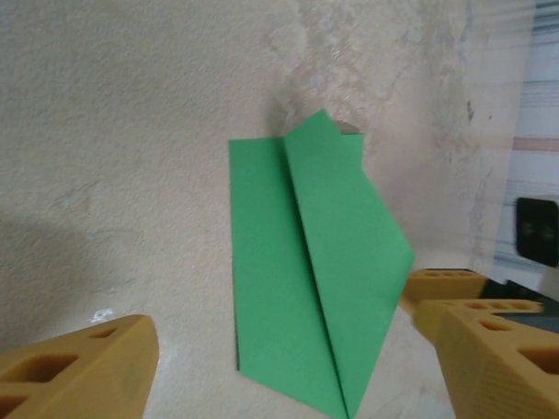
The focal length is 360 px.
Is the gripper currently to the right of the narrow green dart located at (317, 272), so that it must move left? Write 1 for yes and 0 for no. 0
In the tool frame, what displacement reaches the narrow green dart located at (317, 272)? 0.012 m right; 0.040 m down; 0.074 m forward
